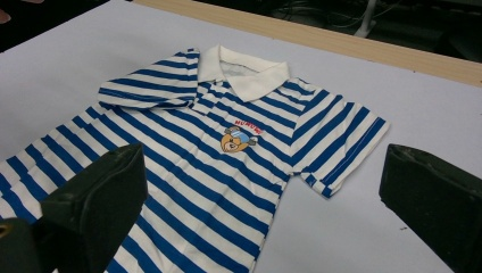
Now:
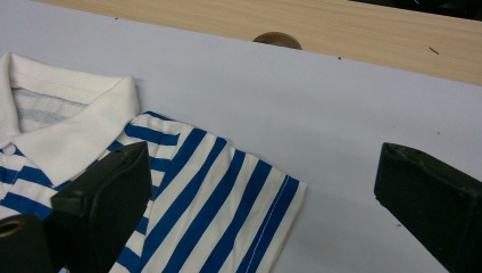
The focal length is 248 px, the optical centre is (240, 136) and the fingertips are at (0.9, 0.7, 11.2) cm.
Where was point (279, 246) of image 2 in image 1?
[372, 146]
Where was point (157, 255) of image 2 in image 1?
[300, 139]
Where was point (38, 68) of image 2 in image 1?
[233, 53]
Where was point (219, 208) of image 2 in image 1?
[337, 125]
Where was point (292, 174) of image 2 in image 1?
[381, 118]
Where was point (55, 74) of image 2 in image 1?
[242, 57]
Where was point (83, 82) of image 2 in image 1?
[258, 62]
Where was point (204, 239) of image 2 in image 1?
[327, 137]
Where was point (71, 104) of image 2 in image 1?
[250, 70]
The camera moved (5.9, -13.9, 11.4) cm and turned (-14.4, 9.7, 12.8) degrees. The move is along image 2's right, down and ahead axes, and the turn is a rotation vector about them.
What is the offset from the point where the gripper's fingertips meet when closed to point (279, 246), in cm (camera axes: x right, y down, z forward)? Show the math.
In image 1: (372, 146)
Lens distortion: small
With the camera's turn undone = (372, 146) rotated by (14.4, -9.7, -12.8) degrees = (318, 61)
Parallax in y = 61 − 246 = -185 px
Pixels from centre = 61 − 136 = -75 px
Depth = (focal length × move down − pixels from centre × move ahead) / parallax = (248 × (-13.9) − (-75) × 11.4) / (-185) = (-3447.2 − (-855)) / (-185) = -2592.2 / (-185) = 14.0 cm
Right of the camera = (x − centre x) × depth / focal length = (279 − 240) × 14.0 / 248 = 2.2 cm
Down from the camera = (y − centre y) × depth / focal length = (246 − 136) × 14.0 / 248 = 6.2 cm
Offset = (right, down, depth) − fingertips = (2.2, 6.2, 14.0) − (0.9, 0.7, 11.2) = (1.3, 5.5, 2.8) cm
Between the fingers? no
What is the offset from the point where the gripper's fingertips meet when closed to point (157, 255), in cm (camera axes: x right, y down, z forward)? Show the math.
In image 1: (300, 139)
Lens distortion: small
With the camera's turn undone = (300, 139) rotated by (14.4, -9.7, -12.8) degrees = (250, 68)
Parallax in y = 68 − 255 = -187 px
Pixels from centre = 68 − 136 = -68 px
Depth = (focal length × move down − pixels from centre × move ahead) / parallax = (248 × (-13.9) − (-68) × 11.4) / (-187) = (-3447.2 − (-775.2)) / (-187) = -2672 / (-187) = 14.3 cm
Right of the camera = (x − centre x) × depth / focal length = (157 − 240) × 14.3 / 248 = -4.8 cm
Down from the camera = (y − centre y) × depth / focal length = (255 − 136) × 14.3 / 248 = 6.9 cm
Offset = (right, down, depth) − fingertips = (-4.8, 6.9, 14.3) − (0.9, 0.7, 11.2) = (-5.7, 6.2, 3.1) cm
Between the fingers? no
